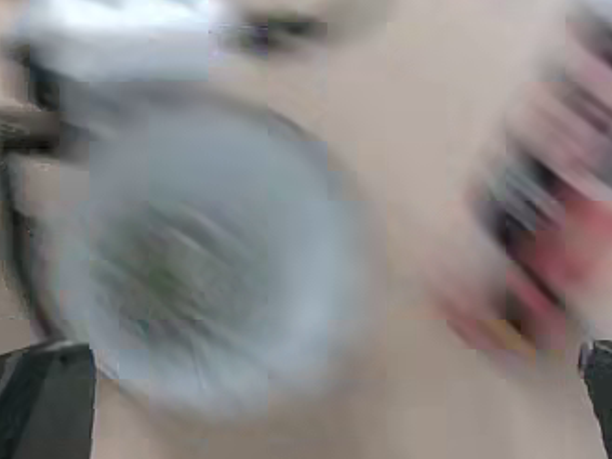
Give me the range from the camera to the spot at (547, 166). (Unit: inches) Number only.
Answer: 10.9
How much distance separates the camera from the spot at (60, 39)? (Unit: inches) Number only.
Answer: 6.8
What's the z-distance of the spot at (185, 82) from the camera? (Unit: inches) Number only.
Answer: 7.2
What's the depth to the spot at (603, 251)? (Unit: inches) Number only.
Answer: 11.4
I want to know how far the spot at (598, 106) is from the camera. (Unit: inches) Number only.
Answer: 10.1
